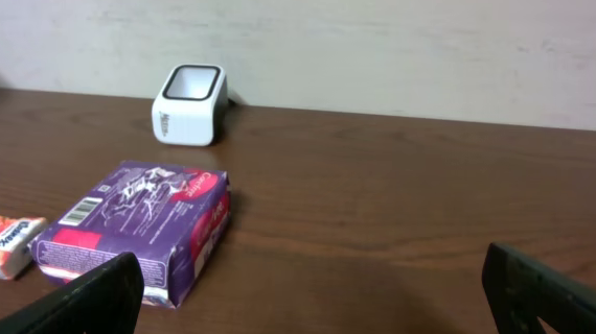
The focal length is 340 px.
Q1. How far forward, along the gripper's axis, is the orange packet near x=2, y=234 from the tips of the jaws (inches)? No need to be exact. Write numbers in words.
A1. Six inches.

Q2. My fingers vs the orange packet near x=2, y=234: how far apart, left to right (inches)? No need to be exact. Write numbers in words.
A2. Left: ten inches.

